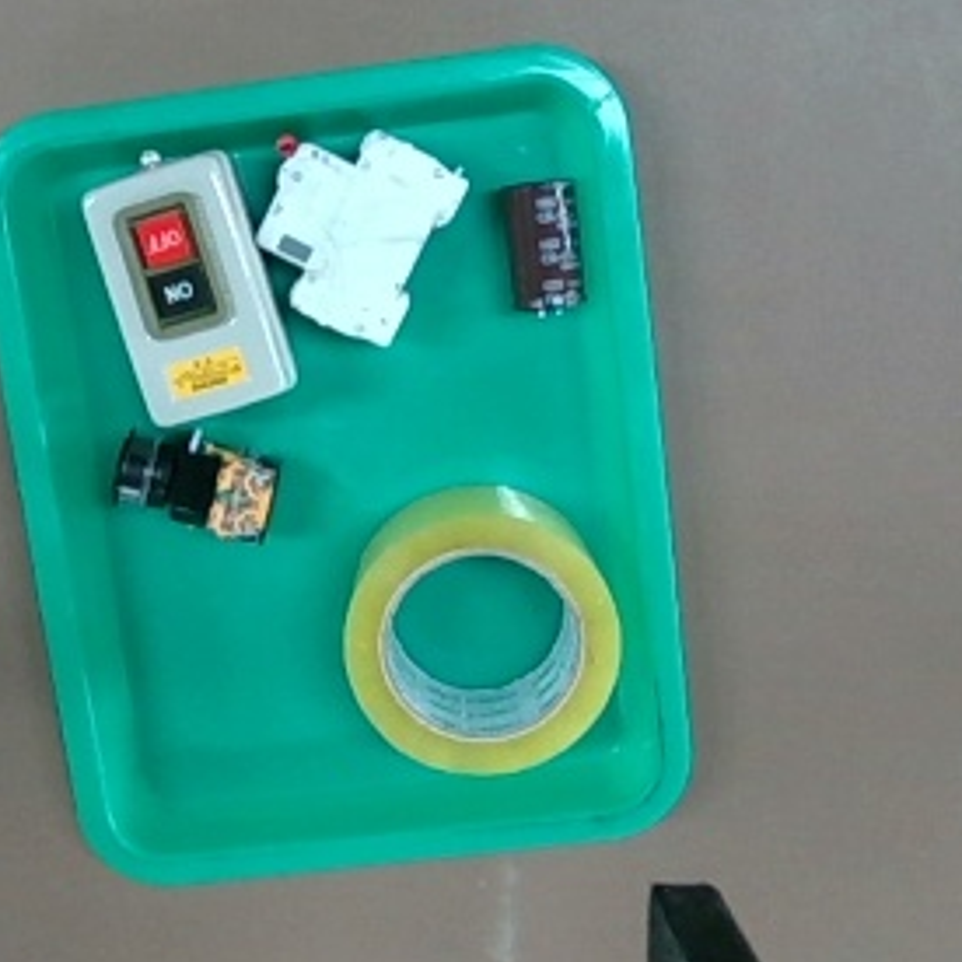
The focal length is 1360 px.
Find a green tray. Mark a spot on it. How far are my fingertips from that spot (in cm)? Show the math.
Where the fingertips would meet: pixel (254, 916), depth ≈ 16.4 cm
Green tray: pixel (260, 743), depth ≈ 60.2 cm
Ahead = object depth - fingertip depth = 60.2 - 16.4 = 43.8 cm
Right of the fingertips ≈ -2.5 cm
Down from the fingertips ≈ 8.8 cm
Distance = √(ahead² + right² + down²) = √(43.8² + (-2.5)² + 8.8²) = 44.7 cm
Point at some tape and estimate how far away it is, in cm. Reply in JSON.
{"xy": [379, 662], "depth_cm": 54.1}
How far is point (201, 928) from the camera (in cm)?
62.0
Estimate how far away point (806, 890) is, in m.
0.608
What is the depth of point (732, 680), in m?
0.593
